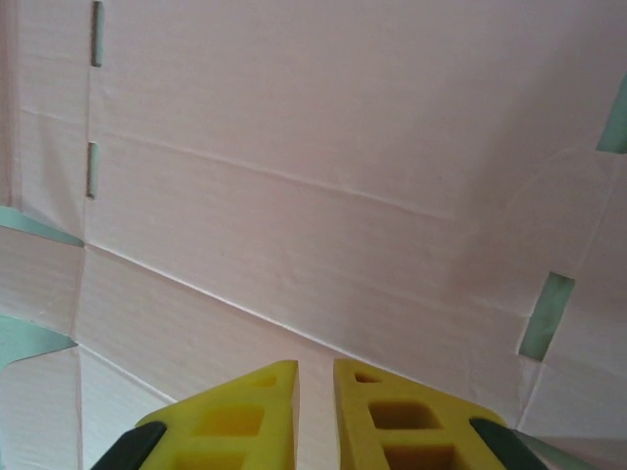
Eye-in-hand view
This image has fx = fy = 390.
Question: Of the two, pixel (598, 237) and the paper box near (343, 147), which is closest to the camera?
[A] the paper box near (343, 147)
[B] pixel (598, 237)
Answer: B

Question: Of the two, pixel (149, 353) and pixel (400, 57), which is closest to the camera?
[A] pixel (400, 57)
[B] pixel (149, 353)
Answer: A

Question: Of the two, pixel (260, 320) and pixel (401, 219), which is closest to the camera?
[A] pixel (260, 320)
[B] pixel (401, 219)
Answer: B

Question: Of the two, pixel (279, 158) and pixel (515, 135), which is closest to the camera?
[A] pixel (515, 135)
[B] pixel (279, 158)
Answer: A

Question: Measure pixel (515, 135) to the paper box near (343, 147), straight line.
[A] 2.6 inches
[B] 1.5 inches
Answer: B

